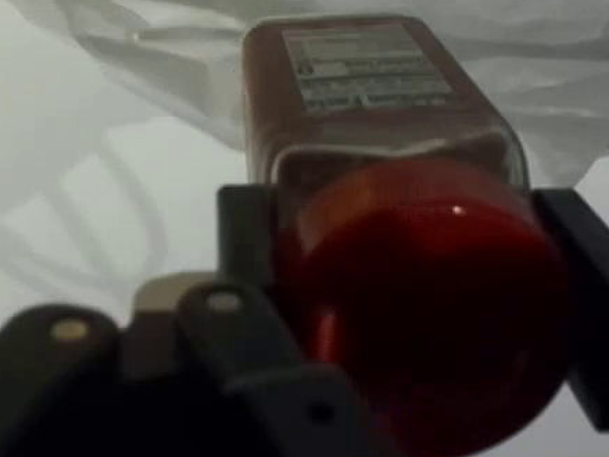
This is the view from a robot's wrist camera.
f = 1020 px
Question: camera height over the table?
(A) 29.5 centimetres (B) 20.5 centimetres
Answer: A

